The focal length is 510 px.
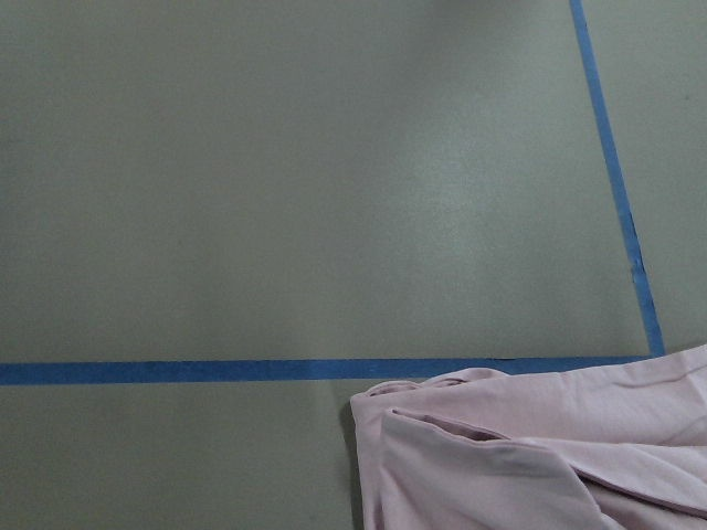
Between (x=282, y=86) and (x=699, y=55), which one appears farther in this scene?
(x=699, y=55)

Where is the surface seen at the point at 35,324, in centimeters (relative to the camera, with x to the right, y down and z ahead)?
(-14.9, 2.6, 24.1)

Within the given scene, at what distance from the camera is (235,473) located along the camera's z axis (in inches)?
9.22

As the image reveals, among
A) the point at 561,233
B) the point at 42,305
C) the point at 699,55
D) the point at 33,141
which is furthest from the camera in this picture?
the point at 699,55

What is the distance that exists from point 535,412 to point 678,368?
94 mm

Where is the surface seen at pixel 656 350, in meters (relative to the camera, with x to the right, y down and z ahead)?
(0.172, 0.047, 0.291)

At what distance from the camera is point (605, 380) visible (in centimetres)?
27.9

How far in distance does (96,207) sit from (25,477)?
130mm

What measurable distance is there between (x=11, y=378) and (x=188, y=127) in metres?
0.153

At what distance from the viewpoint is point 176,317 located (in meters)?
0.252

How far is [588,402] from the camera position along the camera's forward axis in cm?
27.3

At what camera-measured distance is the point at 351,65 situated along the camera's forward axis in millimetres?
319

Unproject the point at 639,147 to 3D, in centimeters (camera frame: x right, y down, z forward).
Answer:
(18.8, -8.0, 33.8)

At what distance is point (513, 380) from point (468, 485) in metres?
0.059

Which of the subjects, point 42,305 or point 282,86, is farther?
point 282,86

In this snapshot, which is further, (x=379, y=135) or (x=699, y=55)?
(x=699, y=55)

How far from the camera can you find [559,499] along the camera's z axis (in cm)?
24.4

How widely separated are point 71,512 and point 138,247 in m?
0.123

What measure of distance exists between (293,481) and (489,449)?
0.094 m

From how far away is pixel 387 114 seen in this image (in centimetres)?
31.2

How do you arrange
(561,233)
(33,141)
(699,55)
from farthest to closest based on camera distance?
(699,55) → (561,233) → (33,141)

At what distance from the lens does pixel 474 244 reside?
0.960ft

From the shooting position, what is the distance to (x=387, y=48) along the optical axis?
32.8cm
